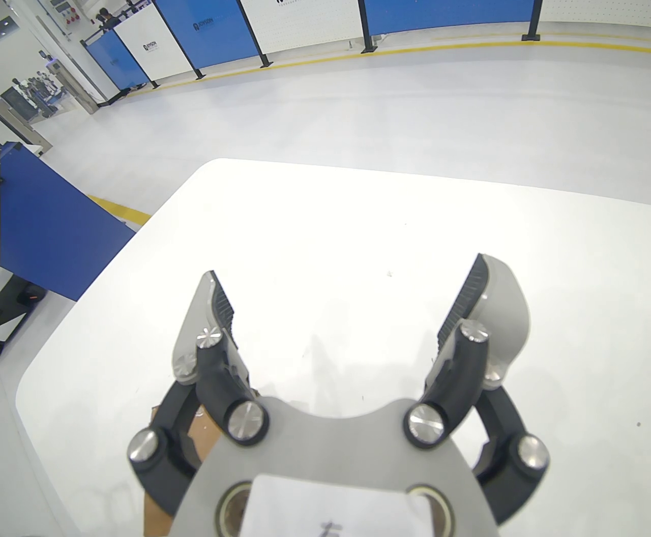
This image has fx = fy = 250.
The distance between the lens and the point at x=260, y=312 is 32 cm.
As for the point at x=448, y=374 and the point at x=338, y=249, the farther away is the point at x=338, y=249.
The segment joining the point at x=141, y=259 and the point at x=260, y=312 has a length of 30 cm.
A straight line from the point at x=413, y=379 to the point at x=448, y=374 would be 19 cm long.
